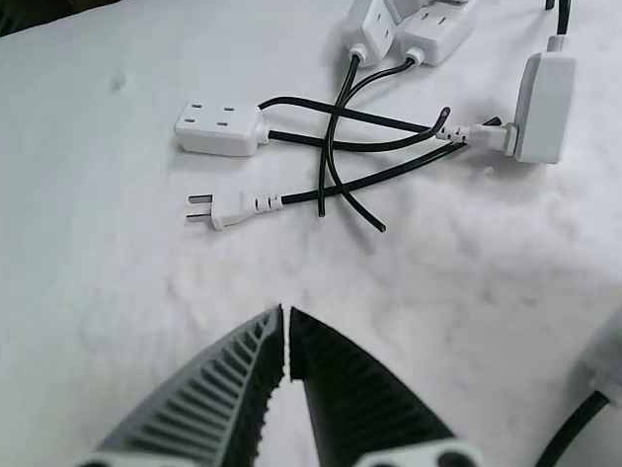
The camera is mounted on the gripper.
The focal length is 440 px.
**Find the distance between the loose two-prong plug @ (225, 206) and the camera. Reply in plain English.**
9.4 inches, roughly.

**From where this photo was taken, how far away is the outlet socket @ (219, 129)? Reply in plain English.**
The outlet socket @ (219, 129) sits about 10.2 inches away.

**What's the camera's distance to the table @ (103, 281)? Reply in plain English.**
Around 9.6 inches.

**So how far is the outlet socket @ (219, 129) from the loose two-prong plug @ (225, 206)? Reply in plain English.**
Straight line: 2.0 inches.

